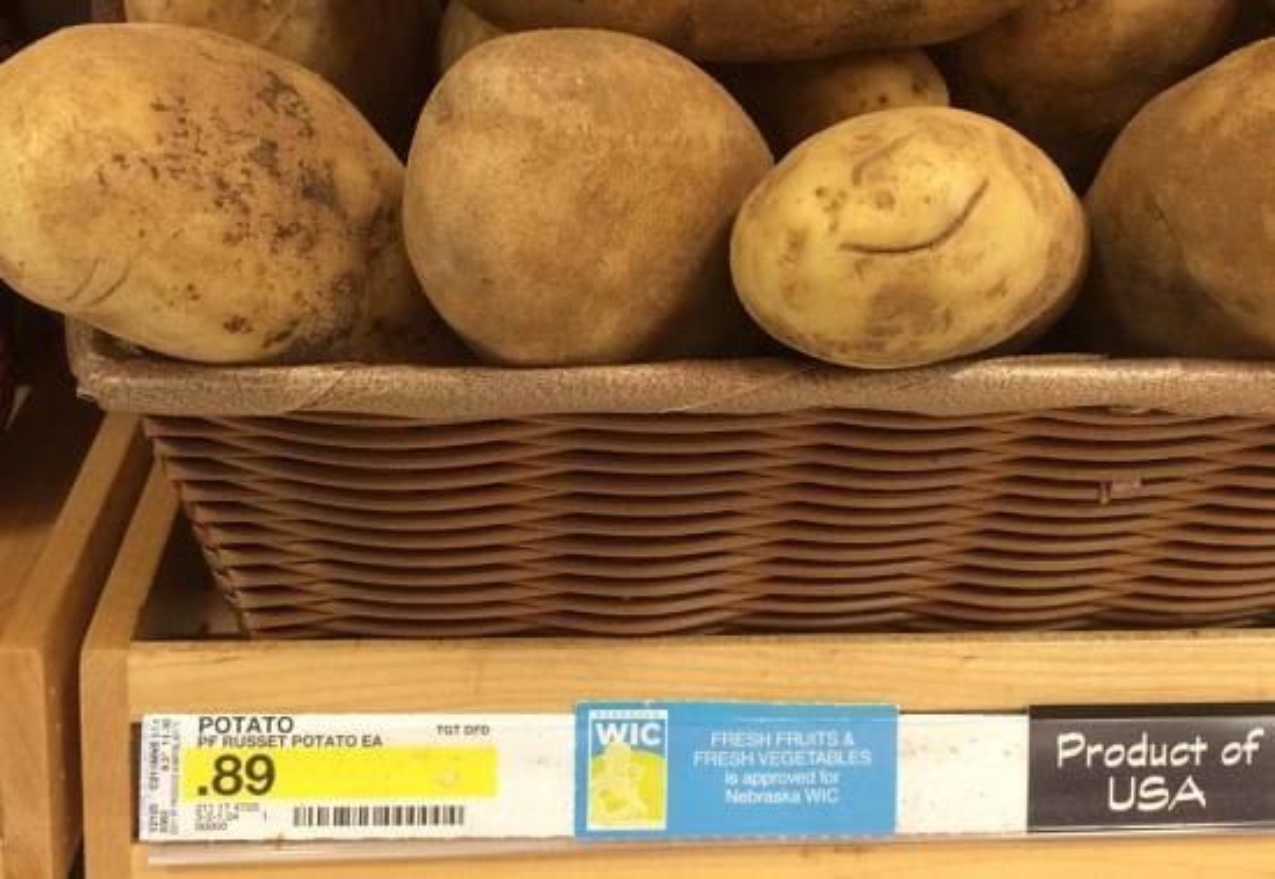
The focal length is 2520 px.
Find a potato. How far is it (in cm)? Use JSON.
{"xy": [580, 198], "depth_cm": 60.9}
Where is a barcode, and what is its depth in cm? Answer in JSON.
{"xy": [379, 815], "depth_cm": 66.5}
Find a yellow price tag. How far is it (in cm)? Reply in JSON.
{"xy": [339, 773], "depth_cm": 66.3}
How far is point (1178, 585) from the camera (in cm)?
69.6
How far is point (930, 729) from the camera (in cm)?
67.9
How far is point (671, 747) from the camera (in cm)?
67.2
